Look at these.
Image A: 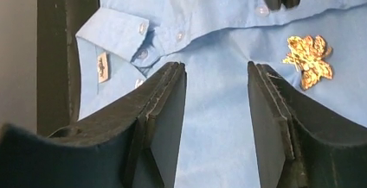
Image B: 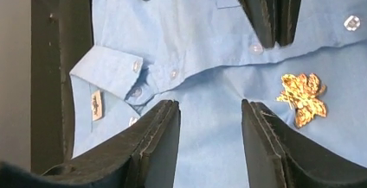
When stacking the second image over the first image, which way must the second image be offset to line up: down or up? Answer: up
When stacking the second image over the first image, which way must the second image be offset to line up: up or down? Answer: up
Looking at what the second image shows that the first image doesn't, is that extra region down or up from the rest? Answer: up
